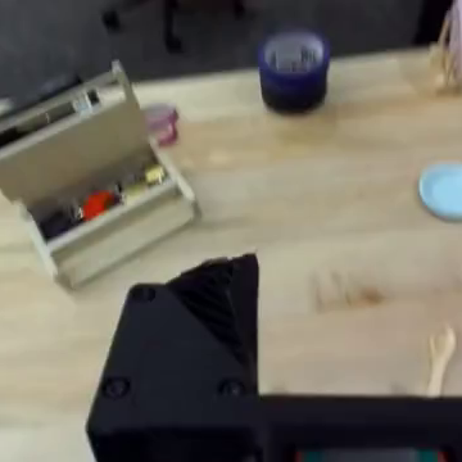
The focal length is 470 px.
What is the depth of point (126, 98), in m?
0.540
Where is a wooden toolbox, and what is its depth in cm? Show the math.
Pixel: (64, 152)
Edge pixels: (36, 95), (128, 255)
Span in pixels = √((128 − 36)² + (255 − 95)²) = 185 px
Actual span ≈ 20.6 cm
Distance = focal length × actual span / span in pixels = 470 × 20.6 / 185 = 52.3 cm
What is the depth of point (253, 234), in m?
0.567
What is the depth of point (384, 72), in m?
0.699
